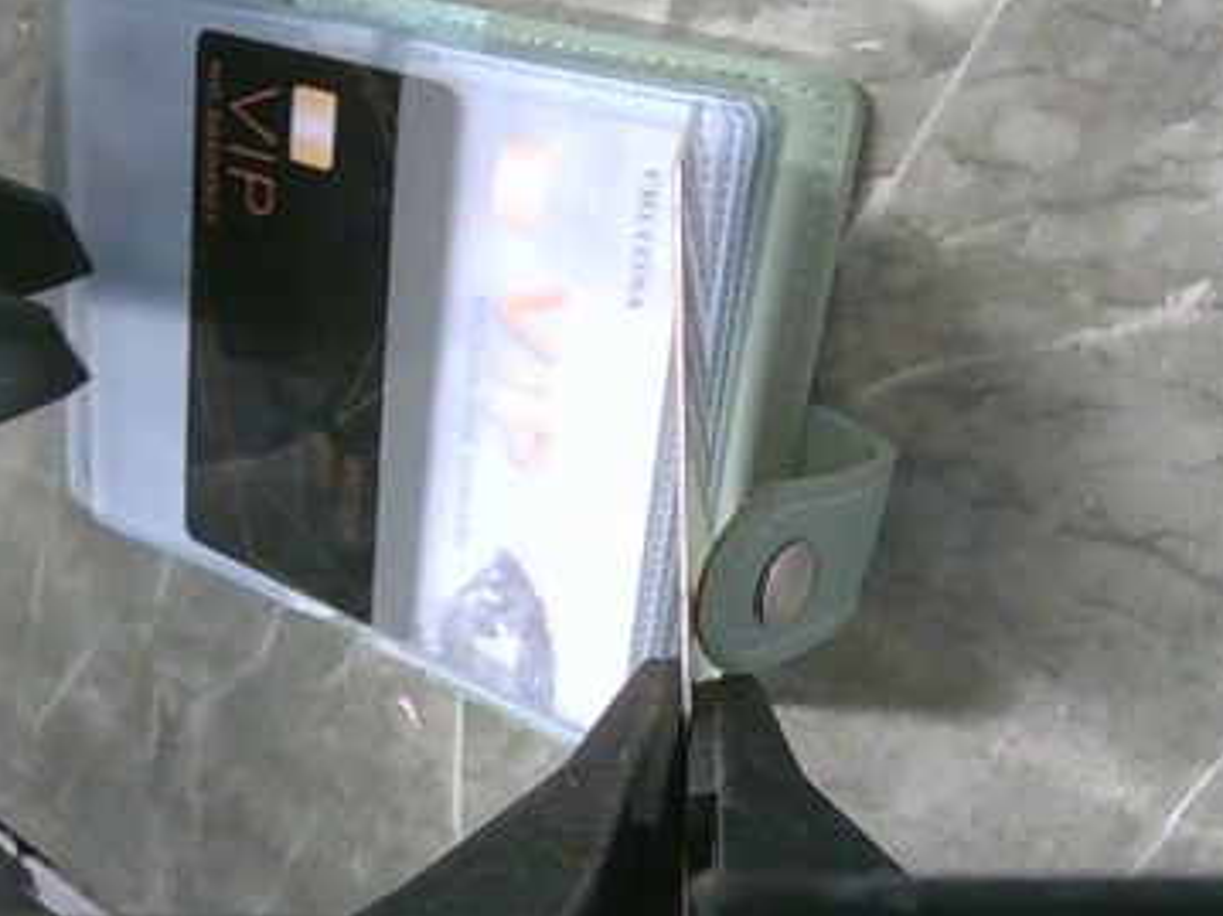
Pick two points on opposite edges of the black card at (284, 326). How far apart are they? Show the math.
True size ≈ 8.4 cm
Edge pixels: (249, 567), (323, 58)
Apparent size = √((323 - 249)² + (567 - 58)²) = 514 px
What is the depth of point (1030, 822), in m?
0.173
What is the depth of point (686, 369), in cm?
16.3
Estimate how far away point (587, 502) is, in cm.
18.6
